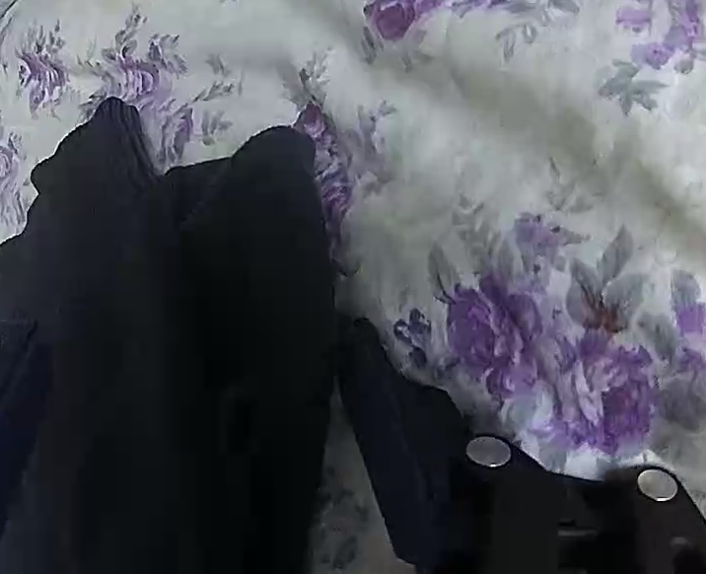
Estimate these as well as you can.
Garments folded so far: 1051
I want to know how far the point at 34,96 is from the camera. about 277 millimeters
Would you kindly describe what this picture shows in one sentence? The picture shows dark fabric lying on a pale cloth with a purple floral pattern, with a black gripper with two round silvery discs at the lower right.
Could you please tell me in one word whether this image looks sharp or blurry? Blurry
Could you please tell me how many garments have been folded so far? So far, 1051 garments have been folded.
